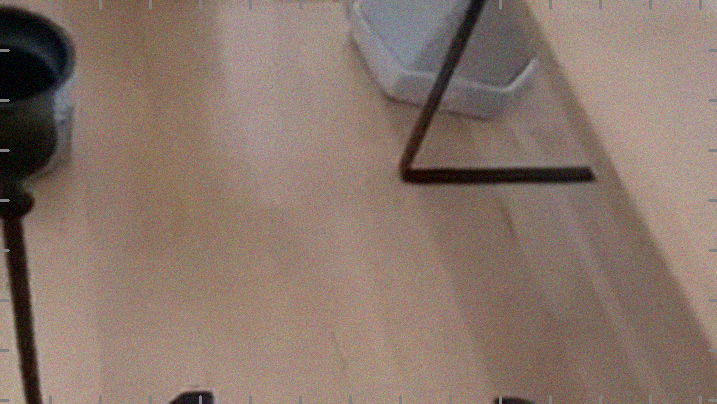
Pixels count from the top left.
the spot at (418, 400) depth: 0.411 m
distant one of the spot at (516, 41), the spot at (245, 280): the spot at (516, 41)
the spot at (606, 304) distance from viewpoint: 0.484 m
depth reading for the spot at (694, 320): 0.285 m
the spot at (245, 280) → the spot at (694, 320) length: 0.223 m
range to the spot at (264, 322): 0.419 m
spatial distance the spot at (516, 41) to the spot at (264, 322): 0.228 m
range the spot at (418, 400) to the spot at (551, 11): 0.185 m
